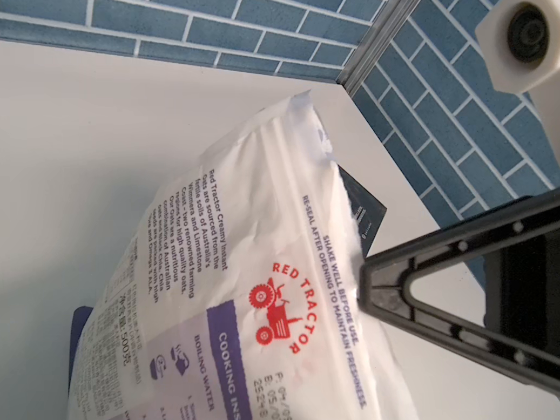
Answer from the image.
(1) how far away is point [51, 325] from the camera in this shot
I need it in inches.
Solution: The depth is 9.5 inches.
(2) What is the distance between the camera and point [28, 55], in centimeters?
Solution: 37.0 centimeters.
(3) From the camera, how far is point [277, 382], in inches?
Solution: It's roughly 3.7 inches from the lens.
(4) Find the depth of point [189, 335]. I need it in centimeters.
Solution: About 11.2 centimeters.
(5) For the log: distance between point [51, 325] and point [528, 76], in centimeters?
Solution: It's about 29.5 centimeters.
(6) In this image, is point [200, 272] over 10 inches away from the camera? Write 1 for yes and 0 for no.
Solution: 0
